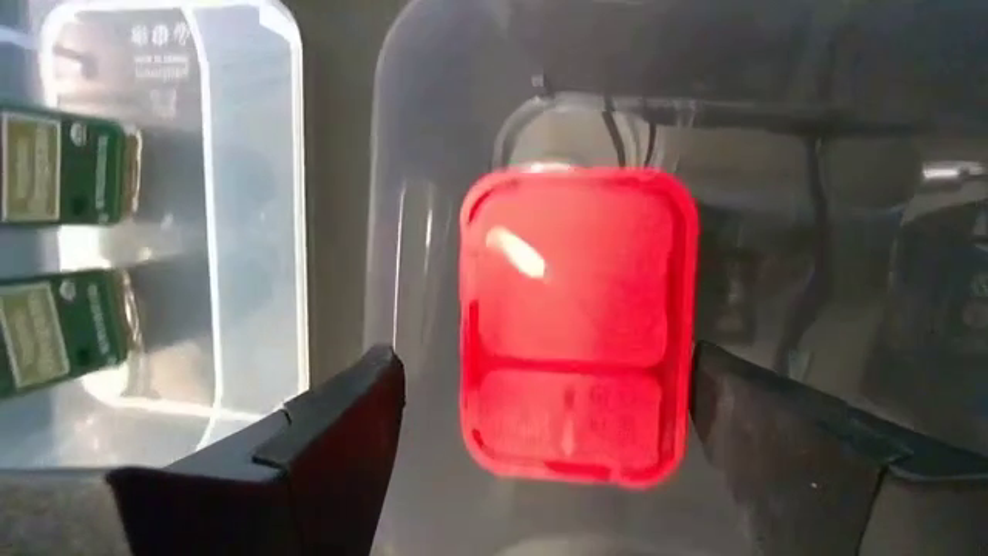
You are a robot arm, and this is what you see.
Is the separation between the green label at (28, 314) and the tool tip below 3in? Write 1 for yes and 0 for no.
0
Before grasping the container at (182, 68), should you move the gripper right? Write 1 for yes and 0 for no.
0
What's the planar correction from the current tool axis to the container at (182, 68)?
left by 5.1in, up by 2.7in
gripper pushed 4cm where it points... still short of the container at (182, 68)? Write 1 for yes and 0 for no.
1
